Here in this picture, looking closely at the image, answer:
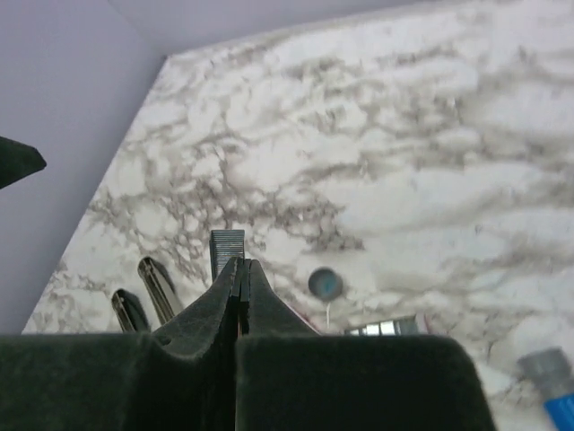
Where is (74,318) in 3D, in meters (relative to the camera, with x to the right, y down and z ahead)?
(-0.333, 0.161, 0.586)

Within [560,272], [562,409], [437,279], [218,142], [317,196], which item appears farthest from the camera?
[218,142]

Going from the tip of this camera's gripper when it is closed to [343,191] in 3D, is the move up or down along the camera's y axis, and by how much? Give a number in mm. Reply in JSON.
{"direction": "up", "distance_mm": 47}

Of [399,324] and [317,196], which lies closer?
[399,324]

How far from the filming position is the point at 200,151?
1.999 feet

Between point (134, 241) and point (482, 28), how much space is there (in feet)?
1.78

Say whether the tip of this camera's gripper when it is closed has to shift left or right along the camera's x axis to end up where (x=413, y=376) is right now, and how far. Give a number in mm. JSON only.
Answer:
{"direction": "right", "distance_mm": 26}

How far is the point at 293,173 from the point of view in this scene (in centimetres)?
49.6

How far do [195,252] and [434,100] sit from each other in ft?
1.13

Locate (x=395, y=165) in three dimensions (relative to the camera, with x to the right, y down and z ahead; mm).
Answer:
(116, -54, 431)

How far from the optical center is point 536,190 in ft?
1.16

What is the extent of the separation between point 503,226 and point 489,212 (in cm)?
1.8

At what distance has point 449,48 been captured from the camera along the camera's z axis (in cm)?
46.3

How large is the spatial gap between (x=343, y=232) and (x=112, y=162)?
517 mm

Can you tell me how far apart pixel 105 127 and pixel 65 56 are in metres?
0.14

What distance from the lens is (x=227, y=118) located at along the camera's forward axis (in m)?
0.61

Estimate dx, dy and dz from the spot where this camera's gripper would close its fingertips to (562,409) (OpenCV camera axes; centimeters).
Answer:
(19.4, 10.6, 11.4)

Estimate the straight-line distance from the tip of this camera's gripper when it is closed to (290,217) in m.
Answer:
0.32

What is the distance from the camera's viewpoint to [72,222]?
0.73 m

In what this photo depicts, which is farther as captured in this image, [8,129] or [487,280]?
[8,129]

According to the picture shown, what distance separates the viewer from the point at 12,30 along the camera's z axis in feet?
2.00

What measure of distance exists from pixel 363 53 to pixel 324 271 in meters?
0.31

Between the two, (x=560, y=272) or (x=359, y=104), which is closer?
(x=560, y=272)

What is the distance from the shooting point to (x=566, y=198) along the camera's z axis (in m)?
0.34

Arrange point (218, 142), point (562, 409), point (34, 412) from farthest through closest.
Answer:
point (218, 142)
point (562, 409)
point (34, 412)

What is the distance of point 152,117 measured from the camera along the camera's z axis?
2.393 feet

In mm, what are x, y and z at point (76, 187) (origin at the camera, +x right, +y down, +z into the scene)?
(-411, -55, 730)
